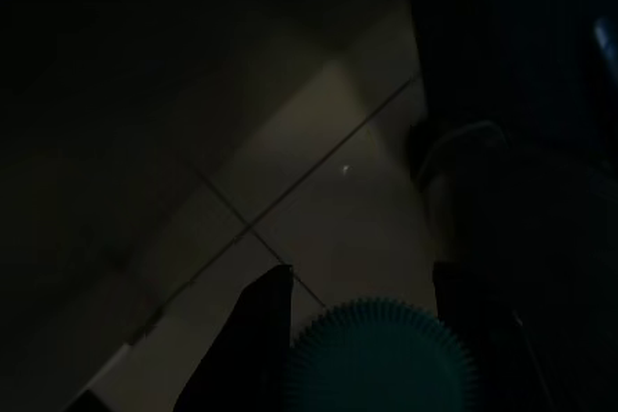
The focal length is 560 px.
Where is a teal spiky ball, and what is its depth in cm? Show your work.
Position in the image: (380, 375)
Edge pixels: (284, 409), (473, 409)
Size in the image = 473 - 284 = 189 px
Real size ≈ 2.5 cm
Distance from the camera = focal length · real size / size in the image = 560 · 2.5 / 189 = 7.4 cm
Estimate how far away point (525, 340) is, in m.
0.077
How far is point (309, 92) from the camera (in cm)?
61.9
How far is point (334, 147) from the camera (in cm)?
63.5
